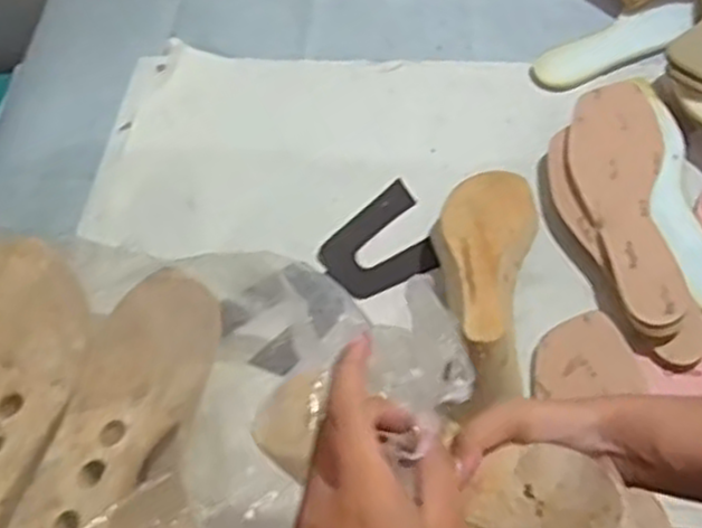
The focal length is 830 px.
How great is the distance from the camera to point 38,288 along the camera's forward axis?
62.0 cm

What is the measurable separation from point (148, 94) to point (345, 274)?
0.28m

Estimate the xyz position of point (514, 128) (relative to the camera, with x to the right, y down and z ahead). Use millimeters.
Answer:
(158, -131, 782)

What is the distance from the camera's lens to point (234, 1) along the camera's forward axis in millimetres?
929

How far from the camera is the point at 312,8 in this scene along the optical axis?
35.62 inches

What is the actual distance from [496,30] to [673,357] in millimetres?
402

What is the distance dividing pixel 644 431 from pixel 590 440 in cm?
3.1

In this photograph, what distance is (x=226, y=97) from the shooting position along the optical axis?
84.0 centimetres

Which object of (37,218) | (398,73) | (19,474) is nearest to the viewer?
(19,474)

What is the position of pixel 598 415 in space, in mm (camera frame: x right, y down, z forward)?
(138, 84, 462)

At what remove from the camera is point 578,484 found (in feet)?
1.38

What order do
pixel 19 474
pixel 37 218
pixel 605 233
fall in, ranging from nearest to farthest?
1. pixel 19 474
2. pixel 605 233
3. pixel 37 218

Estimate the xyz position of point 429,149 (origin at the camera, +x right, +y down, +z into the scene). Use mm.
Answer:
(77, -111, 796)

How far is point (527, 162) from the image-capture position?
751 mm

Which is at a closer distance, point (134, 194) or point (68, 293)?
point (68, 293)

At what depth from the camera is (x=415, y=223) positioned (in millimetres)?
751

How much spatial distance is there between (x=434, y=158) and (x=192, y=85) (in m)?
0.25

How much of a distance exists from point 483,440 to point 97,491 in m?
0.24

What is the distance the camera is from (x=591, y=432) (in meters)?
0.47

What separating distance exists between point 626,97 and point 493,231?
189 millimetres

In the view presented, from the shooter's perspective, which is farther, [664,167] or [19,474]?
[664,167]

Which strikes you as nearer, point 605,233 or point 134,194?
point 605,233

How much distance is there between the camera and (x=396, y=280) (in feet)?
2.40
